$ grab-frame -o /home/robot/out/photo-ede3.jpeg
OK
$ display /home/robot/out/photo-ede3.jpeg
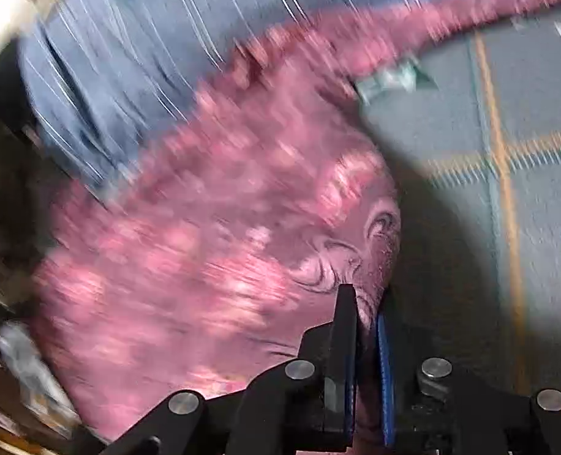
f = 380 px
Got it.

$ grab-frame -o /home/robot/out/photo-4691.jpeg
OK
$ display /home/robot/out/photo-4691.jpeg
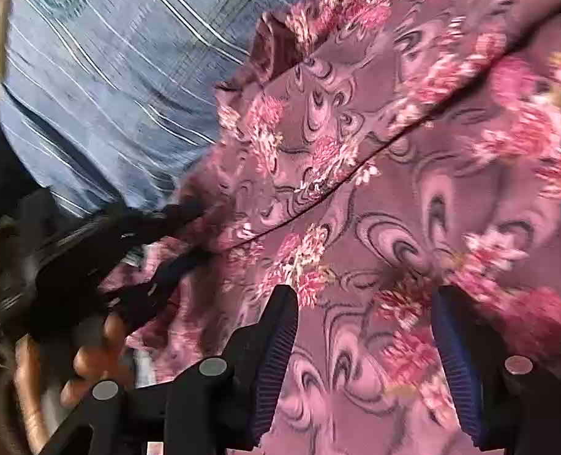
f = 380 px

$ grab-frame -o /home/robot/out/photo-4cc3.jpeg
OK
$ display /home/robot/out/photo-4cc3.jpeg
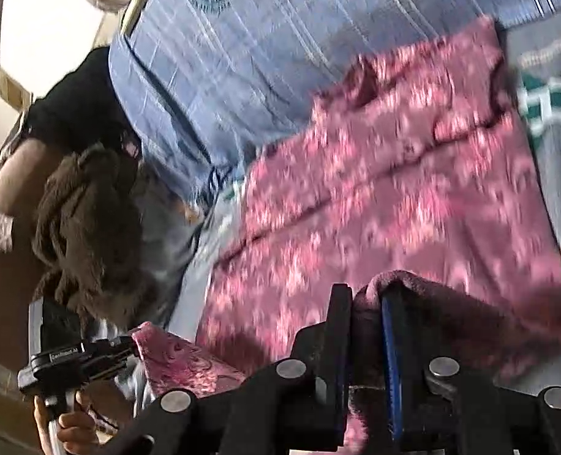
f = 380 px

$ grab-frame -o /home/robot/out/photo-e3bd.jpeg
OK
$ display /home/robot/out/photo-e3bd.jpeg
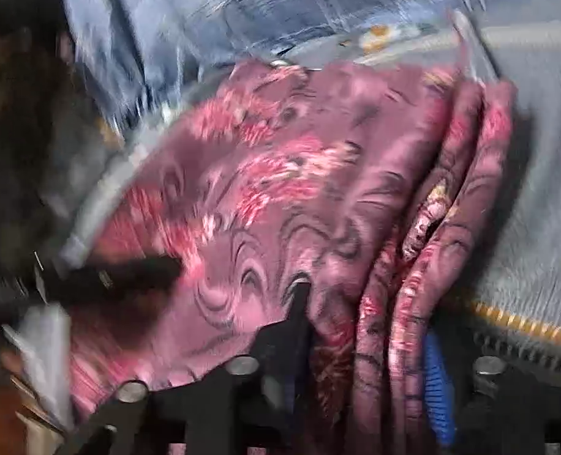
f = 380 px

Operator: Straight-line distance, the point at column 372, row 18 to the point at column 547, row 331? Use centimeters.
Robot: 30 cm
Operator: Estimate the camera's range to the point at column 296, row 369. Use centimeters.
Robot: 8 cm
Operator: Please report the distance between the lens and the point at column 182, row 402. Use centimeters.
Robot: 8 cm
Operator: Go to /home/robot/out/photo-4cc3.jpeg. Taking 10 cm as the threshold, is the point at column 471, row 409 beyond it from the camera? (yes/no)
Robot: no
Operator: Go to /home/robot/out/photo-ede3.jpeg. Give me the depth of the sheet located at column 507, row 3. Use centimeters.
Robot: 26 cm
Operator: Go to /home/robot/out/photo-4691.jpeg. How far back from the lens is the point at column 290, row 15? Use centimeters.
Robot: 28 cm
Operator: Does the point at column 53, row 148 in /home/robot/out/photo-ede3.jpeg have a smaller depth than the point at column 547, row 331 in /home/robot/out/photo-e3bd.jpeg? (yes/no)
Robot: no
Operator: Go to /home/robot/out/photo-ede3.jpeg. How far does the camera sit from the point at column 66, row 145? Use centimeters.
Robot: 75 cm
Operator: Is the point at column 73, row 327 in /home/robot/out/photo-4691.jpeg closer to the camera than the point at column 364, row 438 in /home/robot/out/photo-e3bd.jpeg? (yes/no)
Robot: no
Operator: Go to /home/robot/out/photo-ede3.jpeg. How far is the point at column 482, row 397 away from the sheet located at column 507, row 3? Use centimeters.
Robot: 36 cm
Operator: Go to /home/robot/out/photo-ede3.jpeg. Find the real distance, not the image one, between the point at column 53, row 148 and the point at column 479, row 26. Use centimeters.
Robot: 89 cm
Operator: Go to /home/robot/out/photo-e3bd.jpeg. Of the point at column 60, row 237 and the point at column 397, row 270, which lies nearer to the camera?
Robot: the point at column 397, row 270
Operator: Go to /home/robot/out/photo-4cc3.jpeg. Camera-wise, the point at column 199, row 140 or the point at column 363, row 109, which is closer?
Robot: the point at column 363, row 109
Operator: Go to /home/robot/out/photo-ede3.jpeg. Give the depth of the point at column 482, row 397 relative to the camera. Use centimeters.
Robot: 6 cm
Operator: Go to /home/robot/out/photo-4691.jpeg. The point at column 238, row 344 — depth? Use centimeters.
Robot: 9 cm
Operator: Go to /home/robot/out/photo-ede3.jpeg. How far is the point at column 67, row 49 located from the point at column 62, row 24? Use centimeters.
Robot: 6 cm
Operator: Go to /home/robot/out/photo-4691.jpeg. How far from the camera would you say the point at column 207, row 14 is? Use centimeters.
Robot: 31 cm
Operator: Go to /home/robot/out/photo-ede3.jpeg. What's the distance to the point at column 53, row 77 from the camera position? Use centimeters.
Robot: 69 cm
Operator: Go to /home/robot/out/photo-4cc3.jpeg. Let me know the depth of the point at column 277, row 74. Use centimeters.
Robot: 56 cm
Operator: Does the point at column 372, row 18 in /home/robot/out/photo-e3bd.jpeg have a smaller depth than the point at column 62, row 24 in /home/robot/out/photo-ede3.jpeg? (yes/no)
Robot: yes
